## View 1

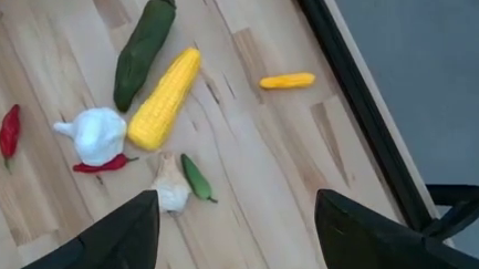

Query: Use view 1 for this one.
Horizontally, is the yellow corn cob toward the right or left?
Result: left
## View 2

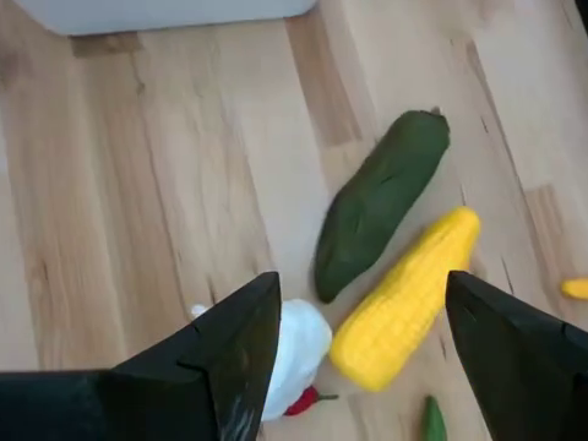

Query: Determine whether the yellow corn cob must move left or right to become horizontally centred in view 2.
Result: left
